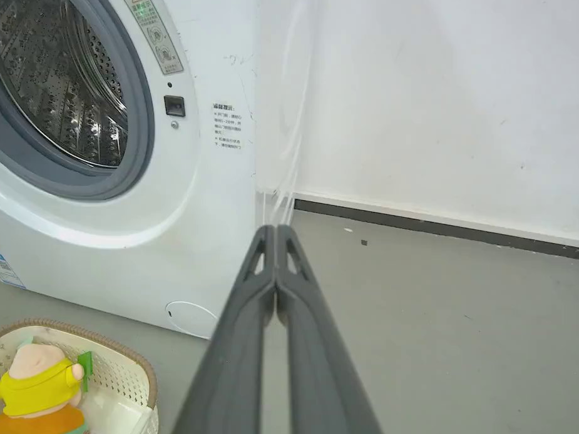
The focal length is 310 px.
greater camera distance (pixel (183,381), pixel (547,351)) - pixel (547,351)
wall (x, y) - (434,120)
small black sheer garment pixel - not visible
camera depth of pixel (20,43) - 21.9 in
